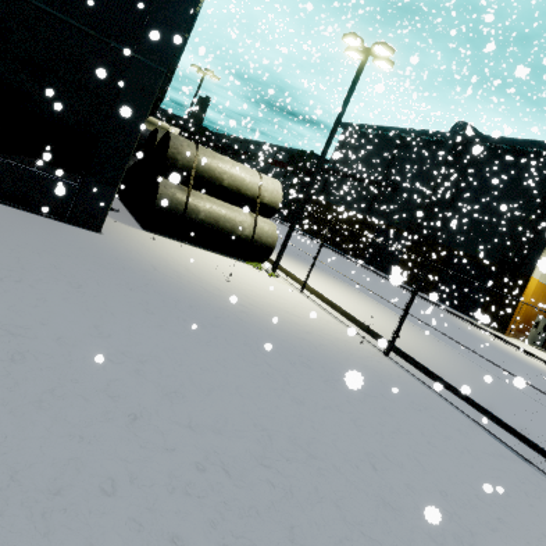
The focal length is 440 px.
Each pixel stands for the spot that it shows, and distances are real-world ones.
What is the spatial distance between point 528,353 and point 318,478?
101 ft

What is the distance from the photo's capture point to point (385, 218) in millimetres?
48795

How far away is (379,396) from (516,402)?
693 centimetres

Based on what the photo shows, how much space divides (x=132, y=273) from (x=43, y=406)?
6.00 metres

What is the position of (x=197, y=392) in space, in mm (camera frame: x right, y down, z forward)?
(-1073, 1660, 6586)

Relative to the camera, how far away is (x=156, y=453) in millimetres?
4948

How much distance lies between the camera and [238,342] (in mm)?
9238

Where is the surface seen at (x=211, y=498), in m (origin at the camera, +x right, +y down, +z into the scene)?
(-0.61, 2.19, 4.71)

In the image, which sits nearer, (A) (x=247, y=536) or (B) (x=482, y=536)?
(A) (x=247, y=536)

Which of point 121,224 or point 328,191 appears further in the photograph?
point 328,191

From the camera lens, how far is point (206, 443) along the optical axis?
551 cm

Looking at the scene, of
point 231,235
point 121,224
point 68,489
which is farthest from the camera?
point 231,235

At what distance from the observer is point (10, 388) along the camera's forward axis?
16.0 feet

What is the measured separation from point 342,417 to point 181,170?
11963 mm

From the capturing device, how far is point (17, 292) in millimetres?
7066

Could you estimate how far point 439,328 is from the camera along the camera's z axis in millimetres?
25499

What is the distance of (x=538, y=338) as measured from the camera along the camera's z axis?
38.9m

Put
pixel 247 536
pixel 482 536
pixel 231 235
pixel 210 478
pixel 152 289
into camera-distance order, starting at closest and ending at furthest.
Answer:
pixel 247 536 → pixel 210 478 → pixel 482 536 → pixel 152 289 → pixel 231 235

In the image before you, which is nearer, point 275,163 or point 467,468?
point 467,468

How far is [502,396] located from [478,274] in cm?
2723

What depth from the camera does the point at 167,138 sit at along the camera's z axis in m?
17.5

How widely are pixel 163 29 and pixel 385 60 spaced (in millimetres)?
9651

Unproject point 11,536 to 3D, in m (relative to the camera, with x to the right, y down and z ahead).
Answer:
(-1.88, 1.86, 3.43)
